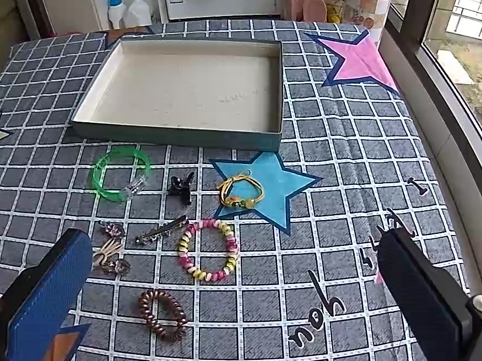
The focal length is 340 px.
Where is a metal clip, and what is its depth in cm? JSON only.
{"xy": [161, 231], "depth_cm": 36.0}
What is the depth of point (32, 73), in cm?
57.7
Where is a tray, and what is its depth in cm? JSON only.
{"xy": [155, 136], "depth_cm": 43.5}
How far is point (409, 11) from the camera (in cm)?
120.0
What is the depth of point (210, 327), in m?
0.292
